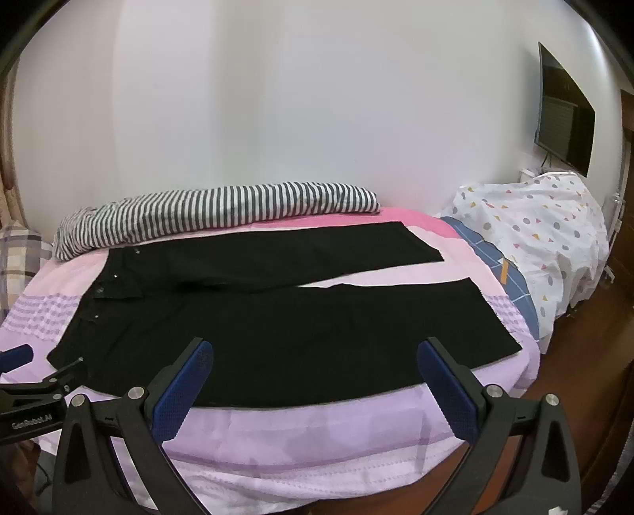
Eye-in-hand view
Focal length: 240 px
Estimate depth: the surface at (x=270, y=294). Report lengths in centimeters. 37.9 cm.
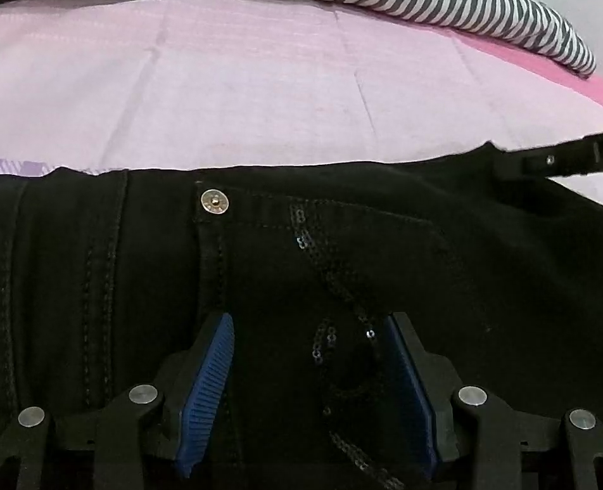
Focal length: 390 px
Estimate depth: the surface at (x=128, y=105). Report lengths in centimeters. 19.9 cm.
